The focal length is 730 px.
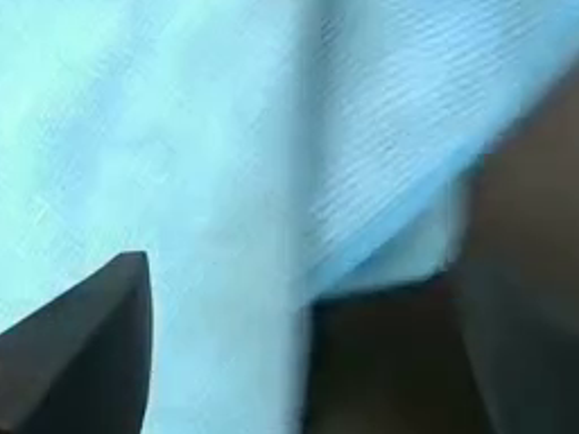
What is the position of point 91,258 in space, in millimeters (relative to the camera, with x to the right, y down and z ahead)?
(-43, 9, 157)

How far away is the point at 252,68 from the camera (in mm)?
146

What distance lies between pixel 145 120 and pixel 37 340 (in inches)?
3.34

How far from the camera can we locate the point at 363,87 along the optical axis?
0.149 meters

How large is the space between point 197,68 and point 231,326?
5.3 cm

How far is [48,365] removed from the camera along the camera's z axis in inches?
2.77

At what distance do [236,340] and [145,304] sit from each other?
0.052 metres

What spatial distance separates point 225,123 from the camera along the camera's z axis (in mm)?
148

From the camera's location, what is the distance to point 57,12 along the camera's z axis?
0.159 meters

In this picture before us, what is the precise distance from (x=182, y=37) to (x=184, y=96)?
0.013m

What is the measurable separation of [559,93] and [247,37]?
2.71 inches

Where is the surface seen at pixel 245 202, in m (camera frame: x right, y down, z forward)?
(-0.009, -0.003, 0.147)

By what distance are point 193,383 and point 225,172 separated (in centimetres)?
4.3

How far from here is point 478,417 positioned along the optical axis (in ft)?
0.518

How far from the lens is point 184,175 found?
151 millimetres

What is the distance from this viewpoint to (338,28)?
0.150 metres

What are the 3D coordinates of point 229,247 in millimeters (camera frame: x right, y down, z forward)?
(-12, 6, 148)

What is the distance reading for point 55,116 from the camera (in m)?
0.159
